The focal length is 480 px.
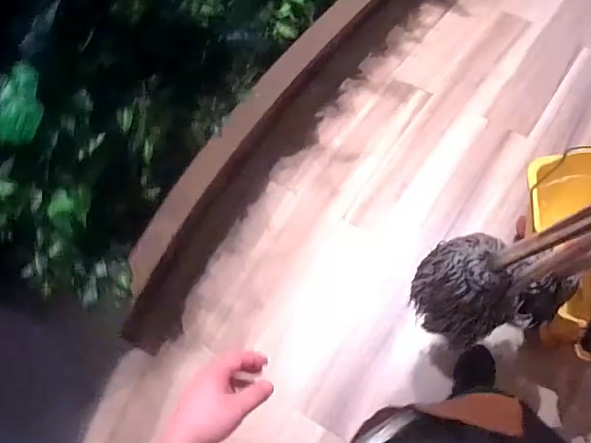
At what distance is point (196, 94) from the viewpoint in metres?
1.19

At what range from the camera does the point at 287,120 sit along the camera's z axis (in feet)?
5.89

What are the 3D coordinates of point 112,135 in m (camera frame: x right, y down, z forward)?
(-0.427, -0.197, 1.020)

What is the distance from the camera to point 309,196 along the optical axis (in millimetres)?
1738

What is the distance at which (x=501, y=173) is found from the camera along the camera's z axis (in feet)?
5.17

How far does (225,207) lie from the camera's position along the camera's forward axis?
171.4 cm

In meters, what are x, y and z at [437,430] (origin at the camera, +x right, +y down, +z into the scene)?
(0.154, 0.241, 0.498)

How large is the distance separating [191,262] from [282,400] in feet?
1.87

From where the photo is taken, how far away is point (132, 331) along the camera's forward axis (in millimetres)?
1605

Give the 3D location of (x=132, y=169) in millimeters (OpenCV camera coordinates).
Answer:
(-409, -130, 1129)

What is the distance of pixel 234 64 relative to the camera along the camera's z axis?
124.0cm

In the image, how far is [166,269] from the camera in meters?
1.62

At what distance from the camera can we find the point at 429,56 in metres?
1.91
